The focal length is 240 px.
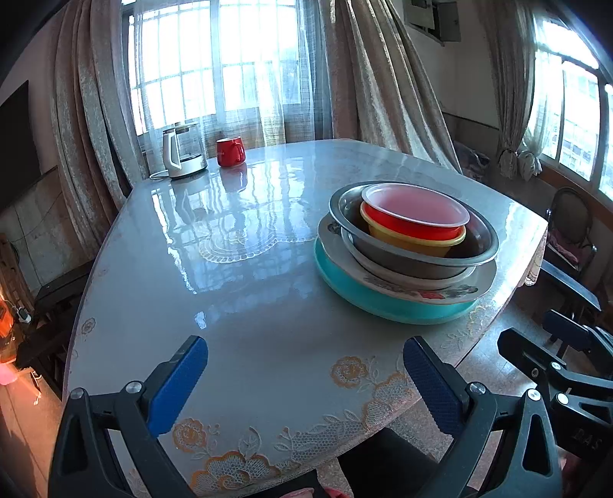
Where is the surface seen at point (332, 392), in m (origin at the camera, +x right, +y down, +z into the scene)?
(0.019, 0.087, 0.147)

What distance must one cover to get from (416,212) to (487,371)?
3.720ft

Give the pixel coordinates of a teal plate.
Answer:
(367, 295)

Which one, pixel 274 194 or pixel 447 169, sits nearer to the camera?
pixel 274 194

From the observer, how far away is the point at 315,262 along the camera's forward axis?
0.26m

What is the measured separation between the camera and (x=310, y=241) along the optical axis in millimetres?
294

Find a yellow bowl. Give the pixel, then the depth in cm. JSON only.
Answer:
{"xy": [414, 245], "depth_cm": 17.9}

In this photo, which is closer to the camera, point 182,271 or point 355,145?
point 182,271

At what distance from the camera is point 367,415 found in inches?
5.16

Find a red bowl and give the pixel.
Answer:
(414,220)

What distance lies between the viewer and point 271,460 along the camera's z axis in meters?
0.11

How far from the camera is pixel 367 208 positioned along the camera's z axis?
0.21 metres

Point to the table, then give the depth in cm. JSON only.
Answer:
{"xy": [238, 290], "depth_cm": 23.1}

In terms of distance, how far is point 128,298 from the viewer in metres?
0.22

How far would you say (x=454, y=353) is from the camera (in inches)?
6.27

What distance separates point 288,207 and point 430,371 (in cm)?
33.8

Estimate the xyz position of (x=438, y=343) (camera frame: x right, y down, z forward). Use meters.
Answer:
(0.114, 0.065, 0.169)

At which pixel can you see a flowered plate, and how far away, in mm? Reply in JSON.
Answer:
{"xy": [459, 290], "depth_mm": 168}

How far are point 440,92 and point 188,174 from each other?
92.68 inches

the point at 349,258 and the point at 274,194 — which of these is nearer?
the point at 349,258

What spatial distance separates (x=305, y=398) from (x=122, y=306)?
0.759 ft

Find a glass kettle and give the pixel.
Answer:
[184, 153]

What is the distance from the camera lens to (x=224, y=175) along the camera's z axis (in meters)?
0.57
